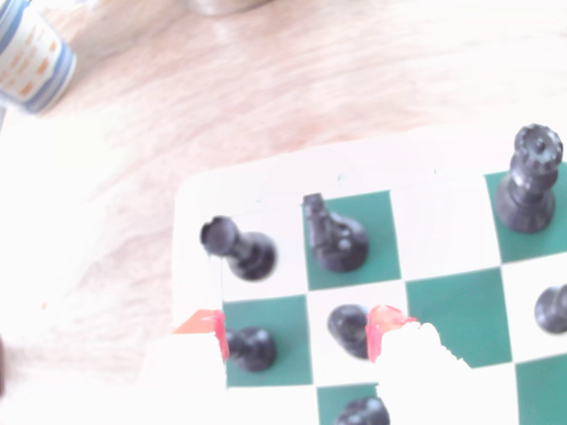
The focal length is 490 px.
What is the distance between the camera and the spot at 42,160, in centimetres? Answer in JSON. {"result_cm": 27.9}
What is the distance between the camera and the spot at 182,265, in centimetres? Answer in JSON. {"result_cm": 21.3}
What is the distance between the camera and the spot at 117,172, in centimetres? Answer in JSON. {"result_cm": 24.7}
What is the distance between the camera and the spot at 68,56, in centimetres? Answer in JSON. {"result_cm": 28.8}
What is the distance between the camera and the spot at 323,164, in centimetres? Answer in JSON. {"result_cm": 20.4}
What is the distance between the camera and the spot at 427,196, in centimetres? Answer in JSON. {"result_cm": 18.4}
